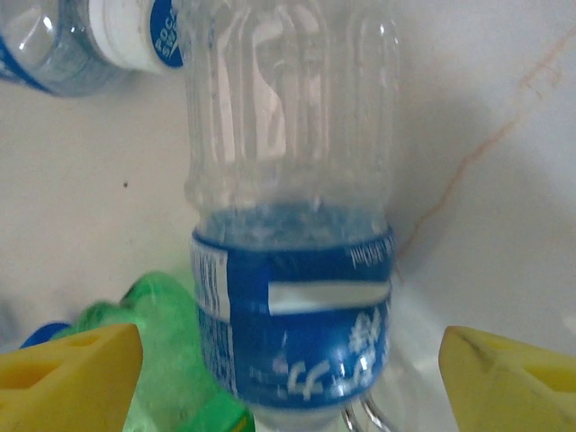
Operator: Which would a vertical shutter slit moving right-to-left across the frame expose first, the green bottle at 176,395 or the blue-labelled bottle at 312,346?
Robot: the blue-labelled bottle
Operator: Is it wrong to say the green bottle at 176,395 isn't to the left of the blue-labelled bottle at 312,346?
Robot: yes
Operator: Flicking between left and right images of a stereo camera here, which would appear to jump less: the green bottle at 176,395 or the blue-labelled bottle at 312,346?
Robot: the green bottle
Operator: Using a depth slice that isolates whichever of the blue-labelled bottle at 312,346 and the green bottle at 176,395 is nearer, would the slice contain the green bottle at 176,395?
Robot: no
